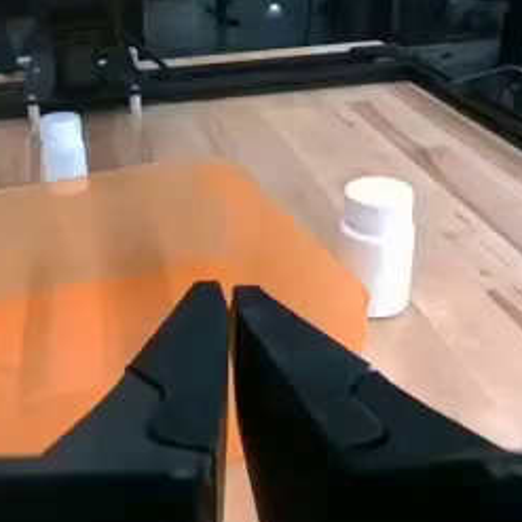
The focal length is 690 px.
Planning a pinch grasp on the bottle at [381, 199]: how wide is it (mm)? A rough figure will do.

The real width of the bottle at [381, 199] is roughly 36 mm.

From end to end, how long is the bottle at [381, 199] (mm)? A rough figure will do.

The length of the bottle at [381, 199] is about 77 mm.

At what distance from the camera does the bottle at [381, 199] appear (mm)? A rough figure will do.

The camera sees the bottle at [381, 199] at a depth of 355 mm.

